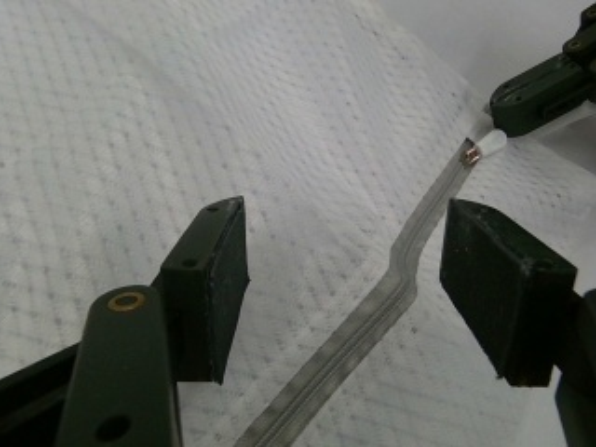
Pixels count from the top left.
### Tell me which of the spot at pixel (401,142) and the spot at pixel (447,410) is more distant from the lens.
spot at pixel (401,142)

### For this image, is the small metal stop at (472,155) less than 10cm away from the camera? Reply YES or NO.
NO

### At what distance from the camera does the spot at pixel (51,67) appear, in cm? Number only.
15.6

### Measure the straight-line distance from the spot at pixel (51,67) to the small metal stop at (472,155). I need it in cm. Number only.
19.3

### Is the spot at pixel (559,215) located more distant from the camera compared to the spot at pixel (120,243)? Reply YES or NO.
YES

